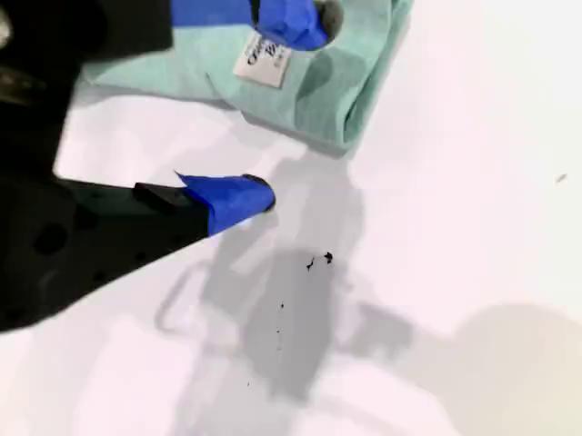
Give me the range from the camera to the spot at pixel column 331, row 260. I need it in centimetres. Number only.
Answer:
12.8
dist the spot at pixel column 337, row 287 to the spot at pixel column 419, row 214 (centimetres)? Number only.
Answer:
3.6
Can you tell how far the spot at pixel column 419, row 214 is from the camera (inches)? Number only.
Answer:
4.5
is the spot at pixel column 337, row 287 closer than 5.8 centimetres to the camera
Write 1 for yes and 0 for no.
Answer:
0
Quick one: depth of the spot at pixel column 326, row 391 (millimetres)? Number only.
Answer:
122
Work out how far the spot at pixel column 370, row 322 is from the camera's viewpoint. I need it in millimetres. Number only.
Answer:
118
